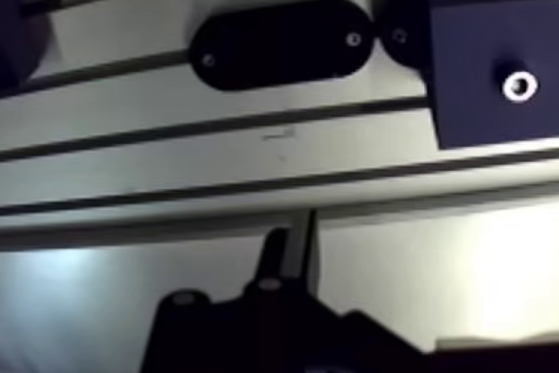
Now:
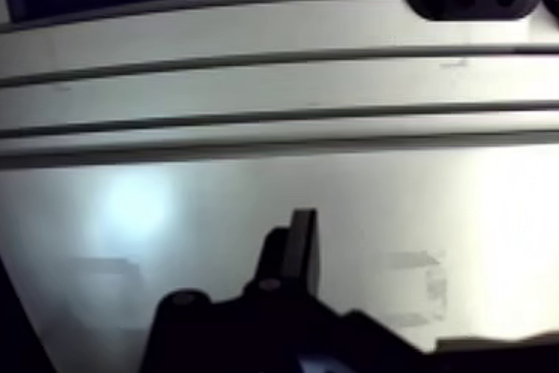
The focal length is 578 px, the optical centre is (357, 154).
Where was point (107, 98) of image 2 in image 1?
out of view
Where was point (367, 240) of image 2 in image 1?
hidden
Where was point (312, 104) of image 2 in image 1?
[130, 188]
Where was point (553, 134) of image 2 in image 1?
[433, 200]
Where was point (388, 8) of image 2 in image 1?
[182, 78]
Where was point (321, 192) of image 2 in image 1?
[165, 275]
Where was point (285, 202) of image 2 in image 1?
[133, 285]
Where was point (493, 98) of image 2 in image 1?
[341, 167]
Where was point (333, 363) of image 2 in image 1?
on the gripper
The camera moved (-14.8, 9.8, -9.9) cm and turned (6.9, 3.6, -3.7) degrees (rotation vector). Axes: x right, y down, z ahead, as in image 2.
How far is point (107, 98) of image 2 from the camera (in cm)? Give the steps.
Same point in image 1: out of view, so can't triangulate
Depth ≈ 45.2 cm
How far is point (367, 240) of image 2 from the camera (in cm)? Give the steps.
Same point in image 1: hidden, so can't triangulate
Depth ≈ 51.8 cm
